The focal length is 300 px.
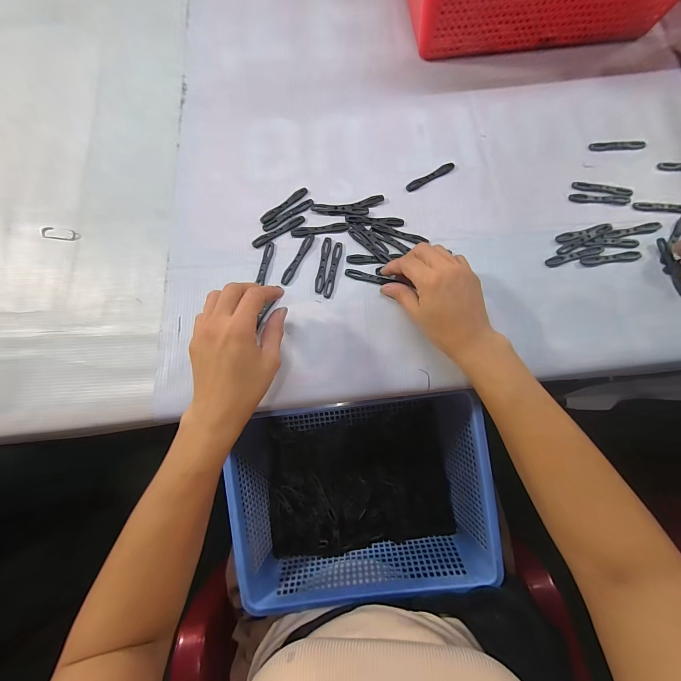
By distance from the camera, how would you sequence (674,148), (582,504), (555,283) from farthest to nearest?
(674,148)
(555,283)
(582,504)

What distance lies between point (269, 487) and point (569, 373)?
39.8 cm

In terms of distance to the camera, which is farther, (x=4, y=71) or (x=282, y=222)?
(x=4, y=71)

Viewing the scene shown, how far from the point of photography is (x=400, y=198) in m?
0.370

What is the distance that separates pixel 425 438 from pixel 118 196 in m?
0.504

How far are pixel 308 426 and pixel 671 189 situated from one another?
0.549m

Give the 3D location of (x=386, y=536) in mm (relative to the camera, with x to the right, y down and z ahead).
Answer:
(63, 268, 414)

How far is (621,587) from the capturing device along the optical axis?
21.7cm

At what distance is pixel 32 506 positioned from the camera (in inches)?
28.89

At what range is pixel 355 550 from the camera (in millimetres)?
409

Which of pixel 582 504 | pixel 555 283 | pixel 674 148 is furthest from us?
pixel 674 148

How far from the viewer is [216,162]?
0.381m

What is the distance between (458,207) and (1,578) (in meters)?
1.123

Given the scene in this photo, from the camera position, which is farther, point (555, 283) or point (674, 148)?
point (674, 148)

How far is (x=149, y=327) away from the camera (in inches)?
13.40

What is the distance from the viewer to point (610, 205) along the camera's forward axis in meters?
0.364

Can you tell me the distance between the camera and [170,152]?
0.388 meters

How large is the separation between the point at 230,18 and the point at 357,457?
0.655 meters

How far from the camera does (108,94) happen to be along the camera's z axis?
414mm

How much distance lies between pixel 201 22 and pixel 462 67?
377mm

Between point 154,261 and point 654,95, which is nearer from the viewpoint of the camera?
point 154,261

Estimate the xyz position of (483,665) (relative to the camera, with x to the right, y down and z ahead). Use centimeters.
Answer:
(10.3, 23.4, 21.9)

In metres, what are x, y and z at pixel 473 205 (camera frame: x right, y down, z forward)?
(0.161, -0.163, 0.367)
